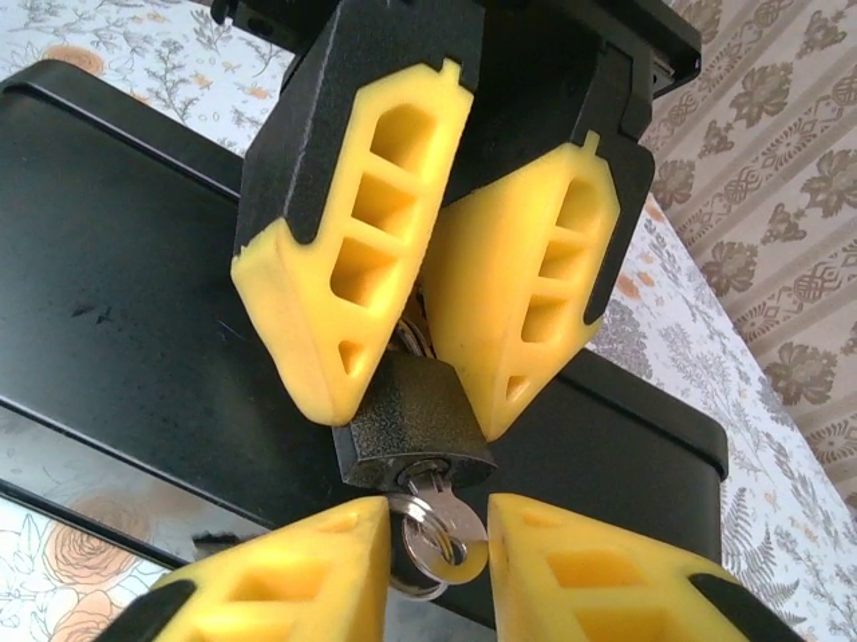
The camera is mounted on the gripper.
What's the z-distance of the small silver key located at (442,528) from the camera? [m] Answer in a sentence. The small silver key located at (442,528) lies at roughly 0.091 m from the camera.
